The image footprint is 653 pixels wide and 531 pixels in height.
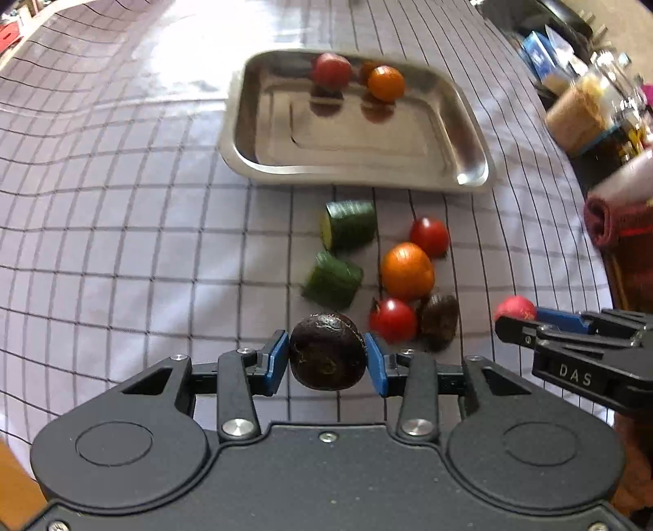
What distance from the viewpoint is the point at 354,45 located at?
1.111 ft

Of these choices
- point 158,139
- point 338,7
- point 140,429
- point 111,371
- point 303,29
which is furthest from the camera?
point 338,7

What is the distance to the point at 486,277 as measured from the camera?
0.260 metres

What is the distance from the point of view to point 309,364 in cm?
14.5

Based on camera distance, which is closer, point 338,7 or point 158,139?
point 158,139

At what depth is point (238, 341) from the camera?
20.6 cm

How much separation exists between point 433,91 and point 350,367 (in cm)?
32.9

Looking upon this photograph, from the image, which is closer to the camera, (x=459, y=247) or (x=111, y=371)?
(x=111, y=371)

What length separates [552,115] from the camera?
0.355 m

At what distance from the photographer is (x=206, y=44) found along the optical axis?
0.297 metres

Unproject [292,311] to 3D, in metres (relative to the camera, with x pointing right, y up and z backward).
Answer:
(-0.028, -0.032, -0.219)

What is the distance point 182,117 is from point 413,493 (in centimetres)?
33.0

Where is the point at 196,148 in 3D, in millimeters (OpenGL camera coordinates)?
(-123, 109, -246)

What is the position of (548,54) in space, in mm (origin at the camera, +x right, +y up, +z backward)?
(437, 427, -377)

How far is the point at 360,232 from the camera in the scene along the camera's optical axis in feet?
0.703

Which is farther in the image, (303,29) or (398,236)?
(303,29)

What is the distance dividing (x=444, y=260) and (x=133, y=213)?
274 mm

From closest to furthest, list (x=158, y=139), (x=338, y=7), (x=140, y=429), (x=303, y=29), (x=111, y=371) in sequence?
(x=140, y=429) → (x=111, y=371) → (x=158, y=139) → (x=303, y=29) → (x=338, y=7)

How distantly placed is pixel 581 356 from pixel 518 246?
0.200 meters

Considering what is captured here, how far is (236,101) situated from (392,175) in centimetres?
14.9

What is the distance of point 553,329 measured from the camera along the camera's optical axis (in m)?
0.149

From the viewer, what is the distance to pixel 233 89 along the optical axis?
234mm

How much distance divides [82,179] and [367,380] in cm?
31.9
